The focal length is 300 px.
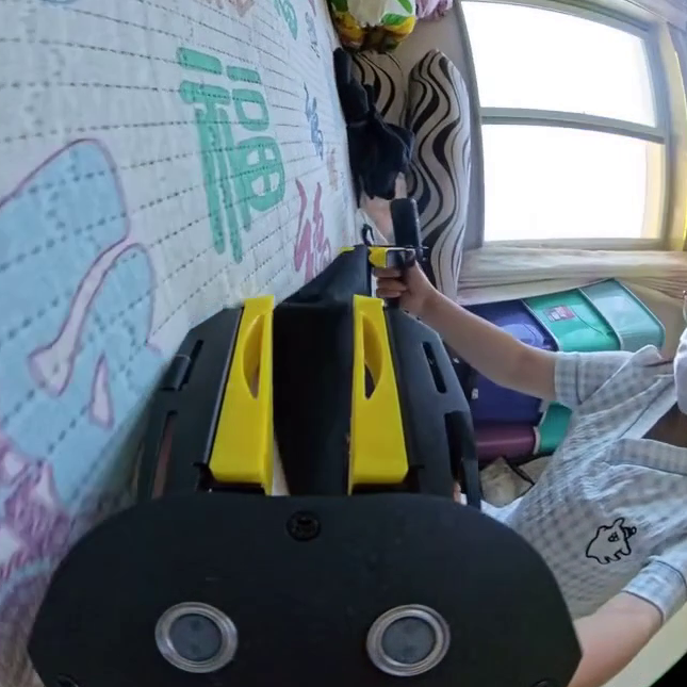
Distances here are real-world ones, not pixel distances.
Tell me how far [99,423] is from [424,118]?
1.143 metres

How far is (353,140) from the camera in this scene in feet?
1.927

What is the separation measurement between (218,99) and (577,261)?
1792mm

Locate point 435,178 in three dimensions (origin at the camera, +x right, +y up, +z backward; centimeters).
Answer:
(31.3, 52.2, -85.3)

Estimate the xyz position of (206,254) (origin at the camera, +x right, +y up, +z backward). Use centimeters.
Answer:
(-5.9, 3.7, -11.5)

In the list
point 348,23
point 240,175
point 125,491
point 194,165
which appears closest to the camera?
point 125,491

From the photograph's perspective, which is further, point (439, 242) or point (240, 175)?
point (439, 242)

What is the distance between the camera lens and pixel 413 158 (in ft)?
2.839

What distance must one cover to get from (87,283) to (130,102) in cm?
6.4

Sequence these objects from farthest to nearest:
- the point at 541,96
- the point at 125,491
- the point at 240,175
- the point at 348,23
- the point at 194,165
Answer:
the point at 541,96, the point at 348,23, the point at 240,175, the point at 194,165, the point at 125,491

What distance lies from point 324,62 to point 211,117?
16.85 inches

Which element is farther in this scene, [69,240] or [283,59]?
[283,59]

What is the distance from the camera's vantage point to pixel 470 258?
4.713 ft

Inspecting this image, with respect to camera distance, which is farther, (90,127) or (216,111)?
(216,111)

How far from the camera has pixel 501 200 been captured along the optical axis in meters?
1.482

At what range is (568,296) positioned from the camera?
128.5 cm

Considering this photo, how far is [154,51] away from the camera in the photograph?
61 mm

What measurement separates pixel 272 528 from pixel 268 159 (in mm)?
199

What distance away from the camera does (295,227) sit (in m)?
0.223

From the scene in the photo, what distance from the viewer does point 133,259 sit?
77 mm

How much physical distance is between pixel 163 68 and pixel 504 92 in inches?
73.91

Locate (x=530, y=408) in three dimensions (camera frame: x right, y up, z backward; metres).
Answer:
(0.854, -0.321, -1.225)

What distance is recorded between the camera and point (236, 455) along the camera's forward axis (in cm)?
6.9
